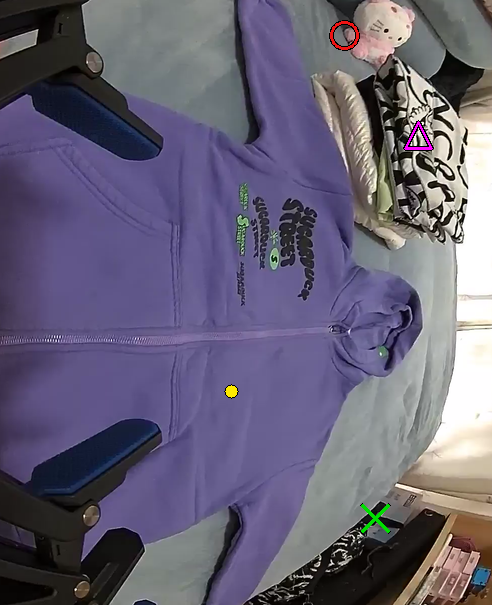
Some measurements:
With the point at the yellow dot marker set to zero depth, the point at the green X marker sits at 0.64 meters.
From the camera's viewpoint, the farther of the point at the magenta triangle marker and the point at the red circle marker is the point at the red circle marker.
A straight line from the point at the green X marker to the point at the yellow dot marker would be 1.19 meters long.
